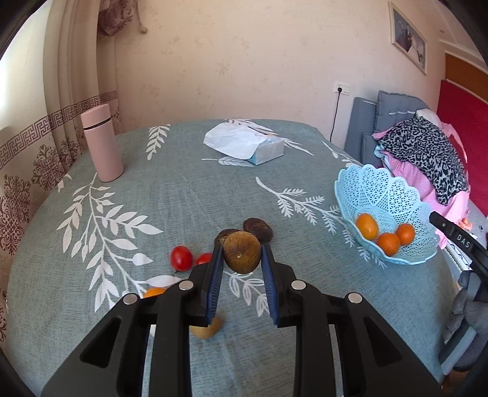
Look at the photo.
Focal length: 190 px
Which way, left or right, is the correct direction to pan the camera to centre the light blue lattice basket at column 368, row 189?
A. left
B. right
B
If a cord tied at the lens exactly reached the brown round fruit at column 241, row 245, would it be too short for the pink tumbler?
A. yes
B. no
A
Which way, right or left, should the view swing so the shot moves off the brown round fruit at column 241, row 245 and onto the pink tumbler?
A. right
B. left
B
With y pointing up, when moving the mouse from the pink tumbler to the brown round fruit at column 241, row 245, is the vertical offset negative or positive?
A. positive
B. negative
B
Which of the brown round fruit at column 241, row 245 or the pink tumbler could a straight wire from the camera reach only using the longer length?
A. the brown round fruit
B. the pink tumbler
B
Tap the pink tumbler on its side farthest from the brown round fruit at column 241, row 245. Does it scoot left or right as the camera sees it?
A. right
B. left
A
